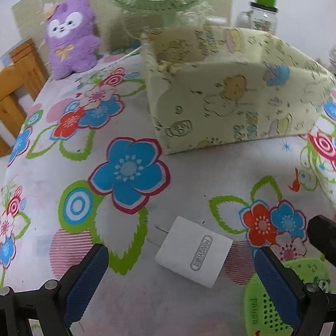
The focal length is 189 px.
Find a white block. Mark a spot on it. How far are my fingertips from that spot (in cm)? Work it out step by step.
Where the fingertips would meet: at (179, 241), depth ≈ 13.1 cm
White block: at (193, 252), depth ≈ 12.7 cm
Forward = object depth − fingertip depth = 12.7 − 13.1 = -0.4 cm
Right of the fingertips ≈ 1.0 cm
Down from the fingertips ≈ 0.6 cm
Total distance = √(forward² + right² + down²) = √((-0.4)² + 1.0² + 0.6²) = 1.2 cm
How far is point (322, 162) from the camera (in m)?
0.19
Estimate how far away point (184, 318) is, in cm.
12.6
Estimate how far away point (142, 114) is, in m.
0.23
